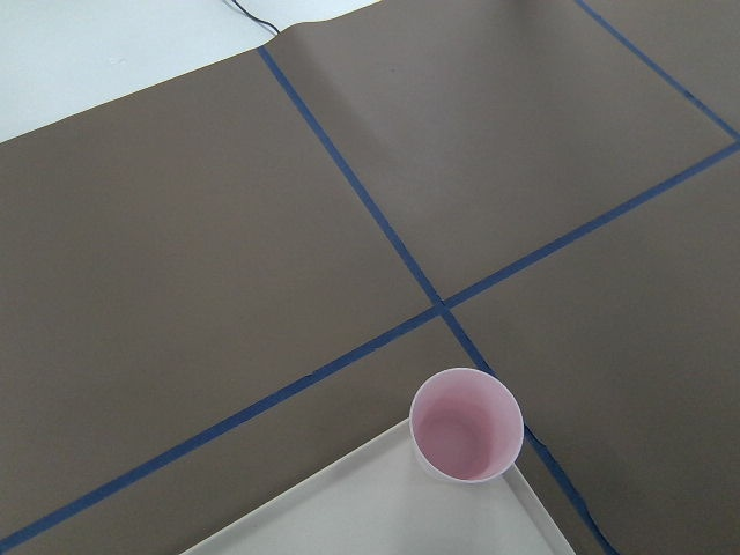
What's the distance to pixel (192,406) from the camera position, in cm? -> 44.8
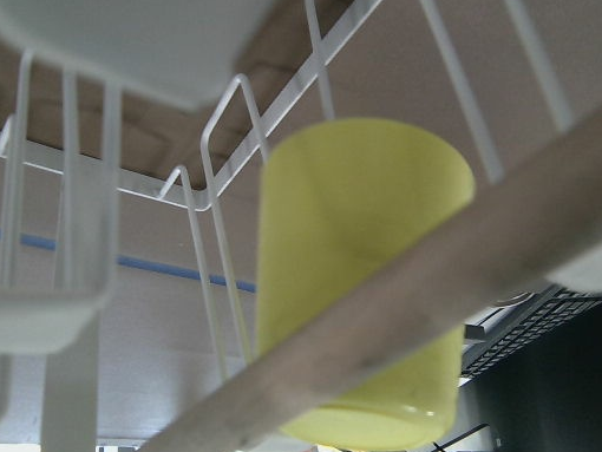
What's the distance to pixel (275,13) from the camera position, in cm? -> 22.8
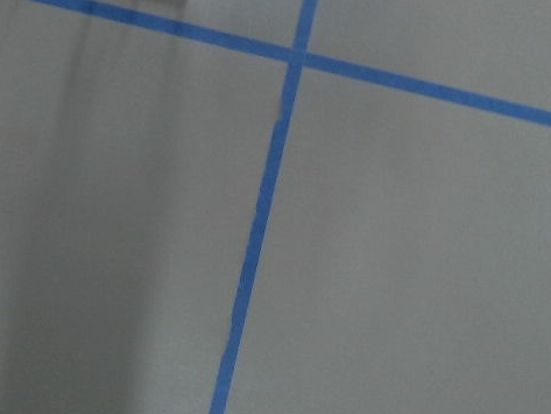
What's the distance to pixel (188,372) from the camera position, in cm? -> 35.5
